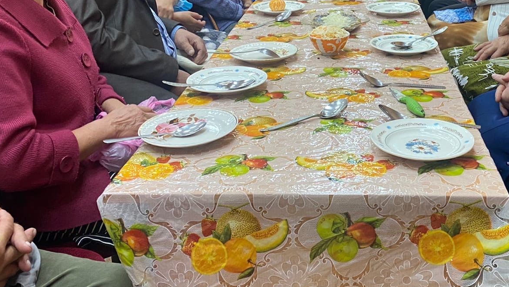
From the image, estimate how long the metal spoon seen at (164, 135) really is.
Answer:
0.21 metres
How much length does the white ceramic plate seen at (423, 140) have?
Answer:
0.20 metres
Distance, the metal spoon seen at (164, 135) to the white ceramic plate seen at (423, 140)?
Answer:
0.51 metres
